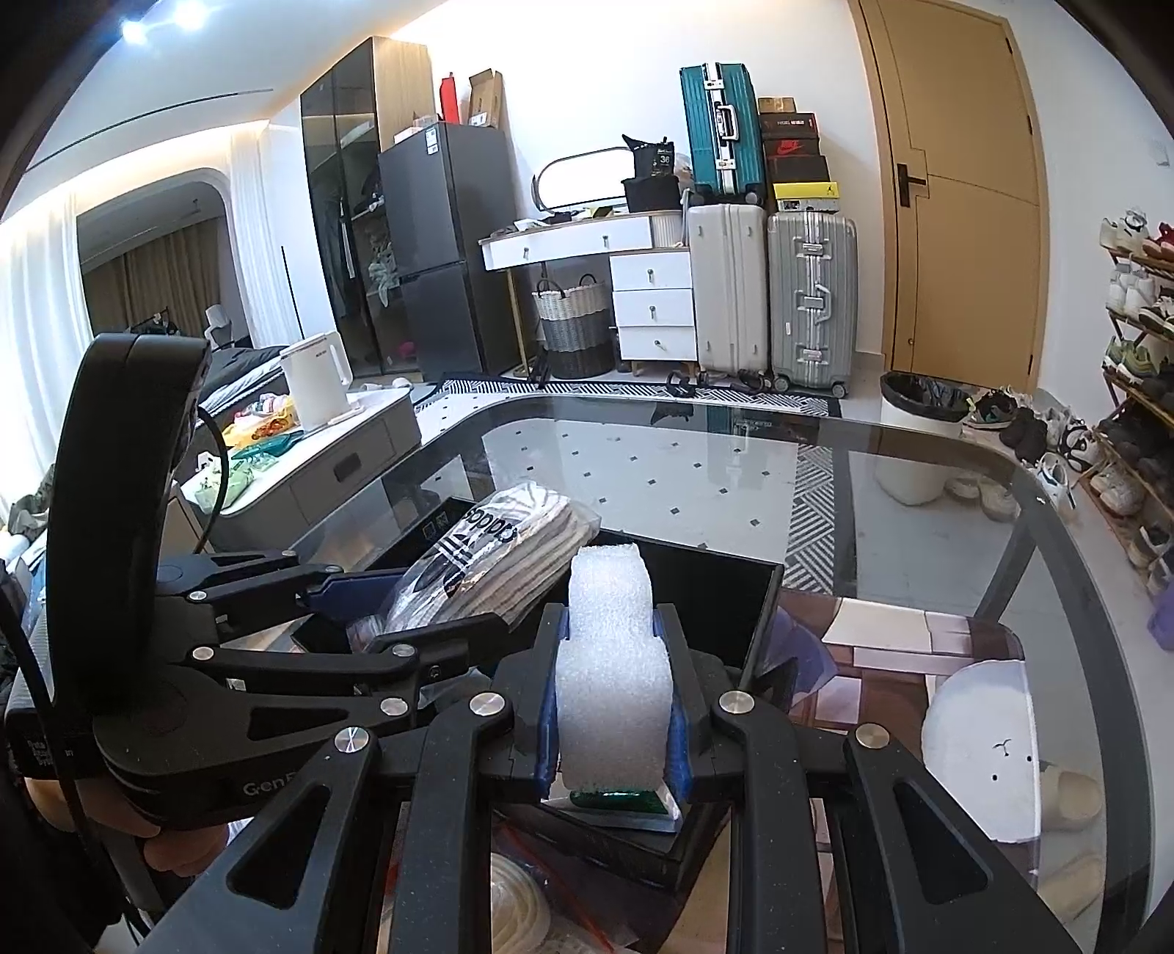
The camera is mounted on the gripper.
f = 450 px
**Question:** Report the vector from the camera to the white kettle as three numbers in metres, with axes x right, y down, z forward.
**Answer:** (-0.715, -0.348, 0.888)

